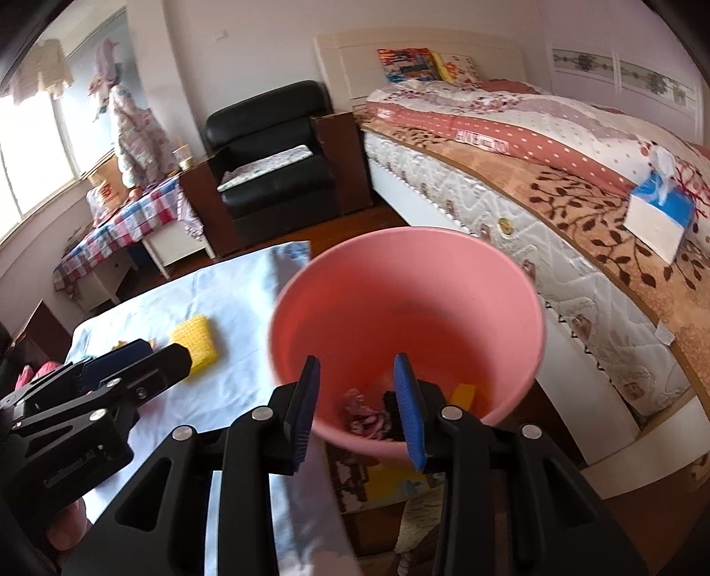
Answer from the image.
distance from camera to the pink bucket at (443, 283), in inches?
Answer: 12.0
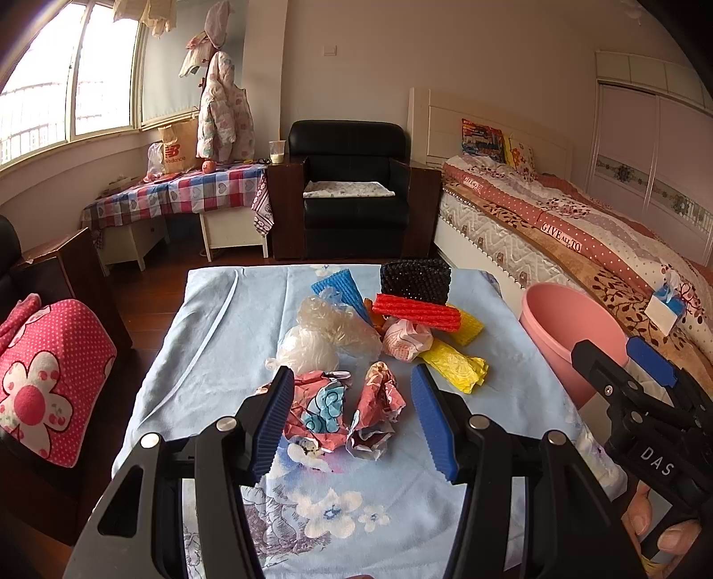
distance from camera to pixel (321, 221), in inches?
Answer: 53.6
